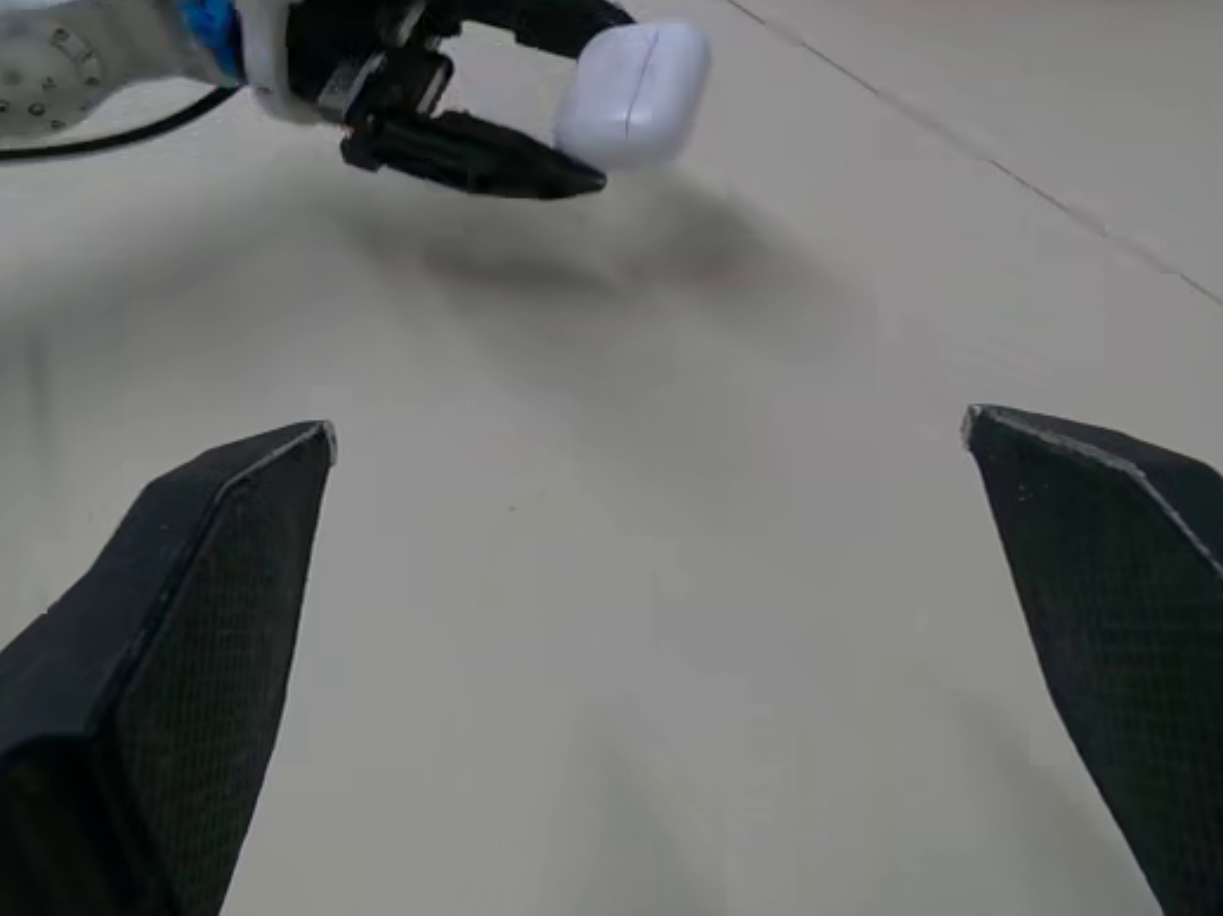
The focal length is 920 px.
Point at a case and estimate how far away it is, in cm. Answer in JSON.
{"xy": [636, 88], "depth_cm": 29.8}
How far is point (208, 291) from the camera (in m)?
0.346
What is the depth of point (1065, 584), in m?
0.085
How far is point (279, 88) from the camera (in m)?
0.306
